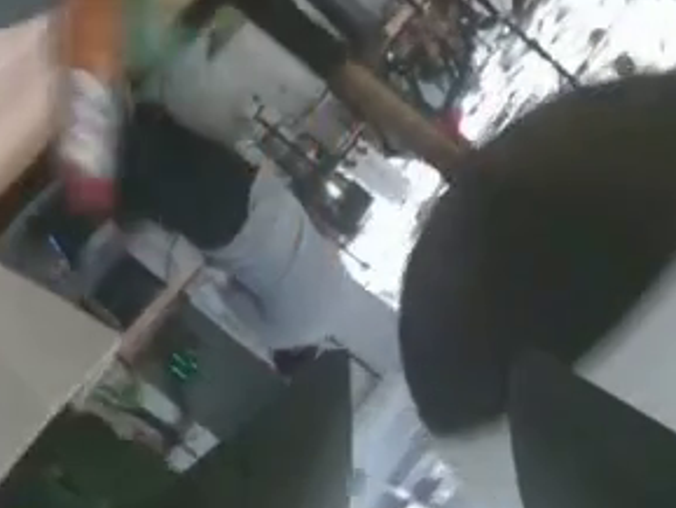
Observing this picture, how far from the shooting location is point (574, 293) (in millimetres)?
233

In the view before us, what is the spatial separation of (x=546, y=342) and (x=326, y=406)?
0.525ft

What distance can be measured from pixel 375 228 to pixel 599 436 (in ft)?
13.408

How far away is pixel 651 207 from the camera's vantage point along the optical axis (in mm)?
229

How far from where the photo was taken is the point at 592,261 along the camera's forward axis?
0.764 ft

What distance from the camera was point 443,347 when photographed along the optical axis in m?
0.272

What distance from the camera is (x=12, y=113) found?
45.3 cm

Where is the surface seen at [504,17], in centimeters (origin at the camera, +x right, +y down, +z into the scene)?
(87.1, -123.8, 396.7)

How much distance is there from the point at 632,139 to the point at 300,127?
154.89 inches

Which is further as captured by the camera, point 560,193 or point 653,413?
point 560,193

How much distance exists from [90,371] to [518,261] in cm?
21.0

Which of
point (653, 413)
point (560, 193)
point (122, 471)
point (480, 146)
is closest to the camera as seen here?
point (653, 413)

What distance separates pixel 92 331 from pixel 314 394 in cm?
32.6

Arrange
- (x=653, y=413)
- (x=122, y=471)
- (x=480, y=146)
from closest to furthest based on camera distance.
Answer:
(x=653, y=413) < (x=480, y=146) < (x=122, y=471)

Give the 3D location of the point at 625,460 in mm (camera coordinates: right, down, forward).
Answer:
(26, 19, 69)

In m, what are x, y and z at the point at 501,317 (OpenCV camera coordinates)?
(0.055, 0.021, 0.252)

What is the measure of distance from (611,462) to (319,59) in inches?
9.48

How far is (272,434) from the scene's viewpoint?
7.3 centimetres

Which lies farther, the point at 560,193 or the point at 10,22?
the point at 10,22

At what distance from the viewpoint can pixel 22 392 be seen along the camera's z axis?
327 millimetres

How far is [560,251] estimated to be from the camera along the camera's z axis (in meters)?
0.243

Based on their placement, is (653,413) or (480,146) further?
(480,146)

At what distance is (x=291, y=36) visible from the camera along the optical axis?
0.946 ft
